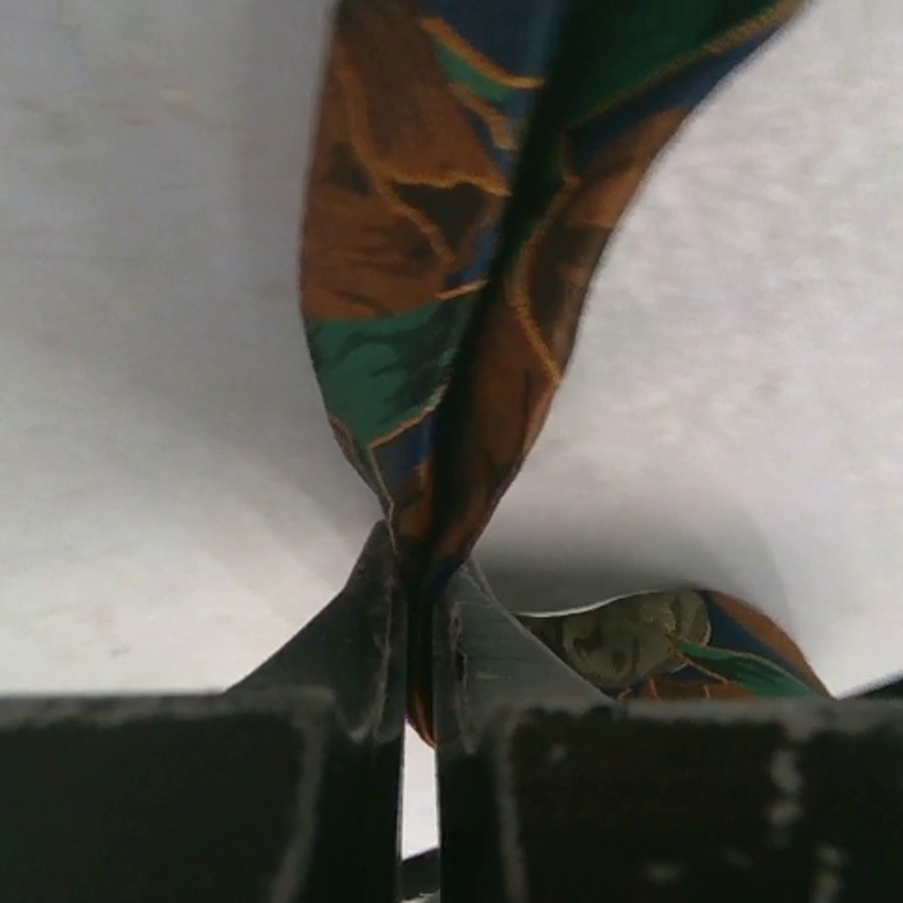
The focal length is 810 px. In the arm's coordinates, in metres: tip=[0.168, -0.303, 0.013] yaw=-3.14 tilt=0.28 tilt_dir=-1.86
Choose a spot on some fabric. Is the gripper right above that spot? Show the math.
Fabric: pixel (506, 104)
Going straight down, the gripper lands at: (422, 530)
Error right in the picture ~ 0.010 m
Error up in the picture ~ 0.078 m
Picture right, in the arm's axes = (cos(yaw), sin(yaw)) = (cos(-3.14), sin(-3.14)) = (-1.000, -0.002)
Picture up, in the arm's axes = (-sin(yaw), cos(yaw)) = (0.002, -1.000)
Move = error right * picture right + error up * picture up = 0.010 * (-1.000, -0.002) + 0.078 * (0.002, -1.000) = (-0.010, -0.078) m
Target = tip + move = (0.168, -0.303) + (-0.010, -0.078) = (0.158, -0.381) m
Length of the move = sqrt((-0.010)**2 + (-0.078)**2) = 0.079 m
Lined up (within 0.02 m)? 0.079 >= 0.02, so no
